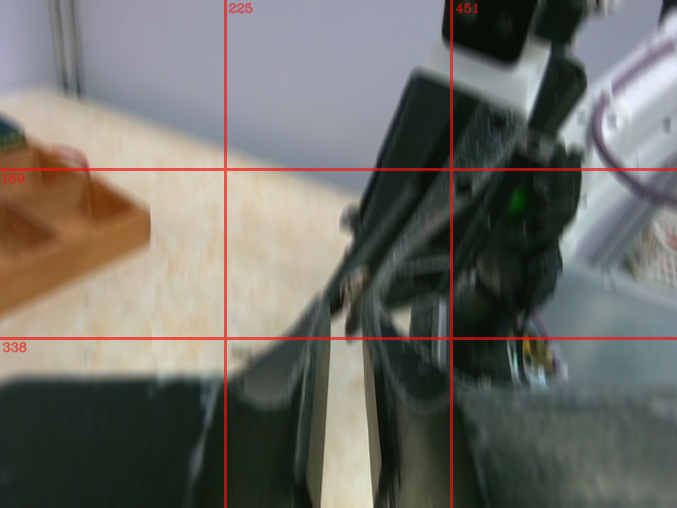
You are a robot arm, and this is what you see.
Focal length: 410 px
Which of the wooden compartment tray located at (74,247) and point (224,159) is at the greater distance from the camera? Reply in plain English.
Point (224,159) sits farther back.
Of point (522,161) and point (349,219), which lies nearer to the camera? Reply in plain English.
Should be point (522,161).
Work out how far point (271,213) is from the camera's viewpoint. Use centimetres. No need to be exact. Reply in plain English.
Close to 59 centimetres.
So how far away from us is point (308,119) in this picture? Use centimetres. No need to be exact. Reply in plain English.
I'd estimate 70 centimetres.
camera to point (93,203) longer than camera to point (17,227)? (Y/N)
Y
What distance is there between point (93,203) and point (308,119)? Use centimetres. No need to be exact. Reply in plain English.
My estimate is 37 centimetres.
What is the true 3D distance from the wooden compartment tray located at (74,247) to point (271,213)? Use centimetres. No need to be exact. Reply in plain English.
About 26 centimetres.
